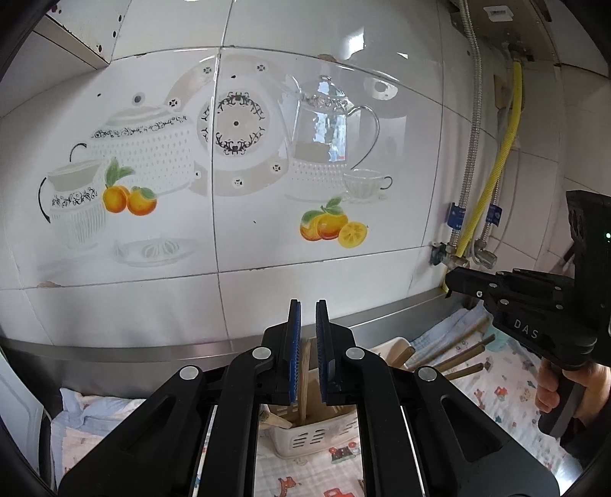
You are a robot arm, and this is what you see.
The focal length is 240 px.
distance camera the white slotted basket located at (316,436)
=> About 20.1 cm.
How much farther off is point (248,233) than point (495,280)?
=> About 10.7 cm.
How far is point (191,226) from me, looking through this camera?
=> About 22.6 cm.
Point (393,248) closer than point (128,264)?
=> No.
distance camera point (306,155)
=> About 24.4 cm.
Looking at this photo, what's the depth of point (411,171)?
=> About 31.1 cm.
